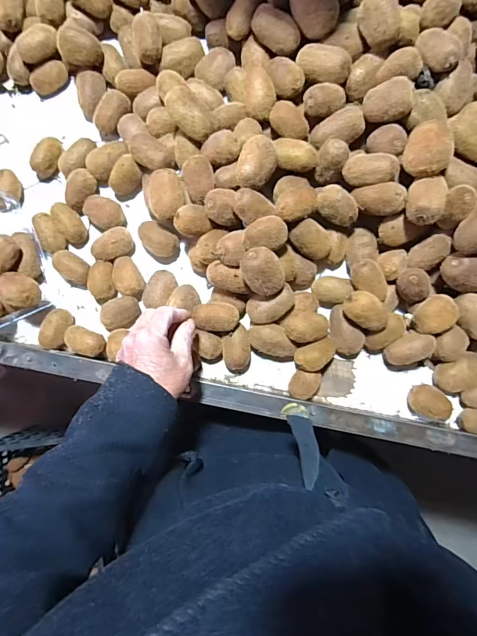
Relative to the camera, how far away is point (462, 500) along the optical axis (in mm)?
1830

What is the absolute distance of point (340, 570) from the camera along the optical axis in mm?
191

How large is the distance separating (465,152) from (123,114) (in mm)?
447

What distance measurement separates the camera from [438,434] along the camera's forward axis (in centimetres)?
49.9

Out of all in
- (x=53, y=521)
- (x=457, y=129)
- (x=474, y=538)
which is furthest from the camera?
(x=474, y=538)

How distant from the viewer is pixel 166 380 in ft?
1.31

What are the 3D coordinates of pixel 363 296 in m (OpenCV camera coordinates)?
(0.156, -0.027, 0.472)

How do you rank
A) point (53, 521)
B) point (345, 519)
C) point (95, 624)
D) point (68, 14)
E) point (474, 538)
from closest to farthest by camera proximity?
point (95, 624)
point (345, 519)
point (53, 521)
point (68, 14)
point (474, 538)

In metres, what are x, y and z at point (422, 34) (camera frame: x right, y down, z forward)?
(0.227, -0.349, 0.467)

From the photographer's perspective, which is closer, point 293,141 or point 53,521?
point 53,521

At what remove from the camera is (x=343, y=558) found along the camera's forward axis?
0.20 meters

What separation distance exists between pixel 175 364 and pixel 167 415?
0.05 metres

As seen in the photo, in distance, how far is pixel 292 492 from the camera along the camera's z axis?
0.30 metres

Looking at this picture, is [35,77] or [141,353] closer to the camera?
[141,353]

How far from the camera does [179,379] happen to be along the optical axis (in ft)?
1.35

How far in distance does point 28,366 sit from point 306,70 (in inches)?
21.30

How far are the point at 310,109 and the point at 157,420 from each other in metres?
0.42

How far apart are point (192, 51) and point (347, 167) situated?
0.892 ft

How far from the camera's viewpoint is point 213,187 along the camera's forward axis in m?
0.49

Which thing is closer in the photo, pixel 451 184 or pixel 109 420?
pixel 109 420

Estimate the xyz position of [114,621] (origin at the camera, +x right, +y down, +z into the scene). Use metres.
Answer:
(-0.061, 0.149, 0.185)

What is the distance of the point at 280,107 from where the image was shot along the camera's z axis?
493 millimetres

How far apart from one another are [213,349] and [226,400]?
72mm
